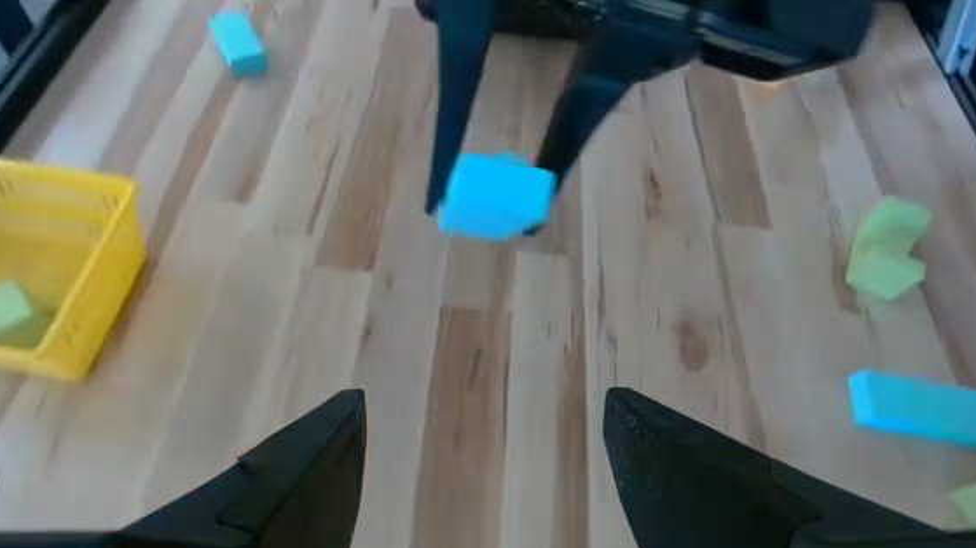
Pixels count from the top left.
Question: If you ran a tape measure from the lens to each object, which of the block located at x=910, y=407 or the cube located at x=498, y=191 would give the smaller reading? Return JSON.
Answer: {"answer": "the cube"}

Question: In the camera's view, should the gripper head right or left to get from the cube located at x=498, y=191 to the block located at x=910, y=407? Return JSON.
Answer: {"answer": "right"}

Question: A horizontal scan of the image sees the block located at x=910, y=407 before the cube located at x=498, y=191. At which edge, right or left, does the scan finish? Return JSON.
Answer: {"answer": "left"}

